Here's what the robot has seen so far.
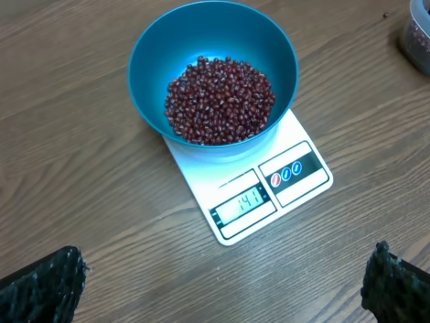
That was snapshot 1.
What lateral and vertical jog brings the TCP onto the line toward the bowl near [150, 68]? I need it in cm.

left 8.6 / up 1.9

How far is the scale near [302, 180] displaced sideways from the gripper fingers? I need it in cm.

right 8.5

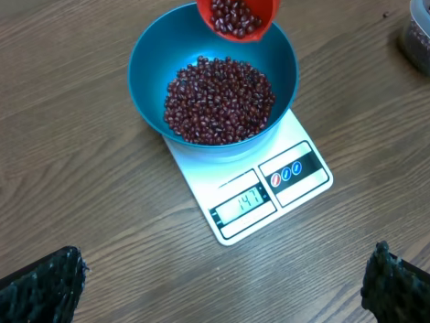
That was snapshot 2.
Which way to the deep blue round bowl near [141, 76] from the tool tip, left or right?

left

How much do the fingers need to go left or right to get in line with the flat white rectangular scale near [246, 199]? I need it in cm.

right 1.9

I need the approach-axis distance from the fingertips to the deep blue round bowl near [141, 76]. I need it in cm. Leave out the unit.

24.2

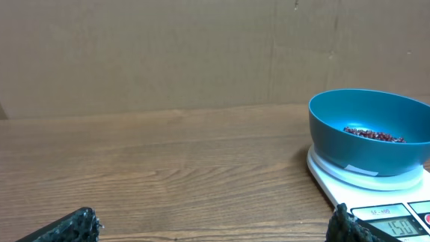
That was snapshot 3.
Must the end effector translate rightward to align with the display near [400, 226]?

yes

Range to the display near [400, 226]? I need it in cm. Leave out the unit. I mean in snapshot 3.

26.7

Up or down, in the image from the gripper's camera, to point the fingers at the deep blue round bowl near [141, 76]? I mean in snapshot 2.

up

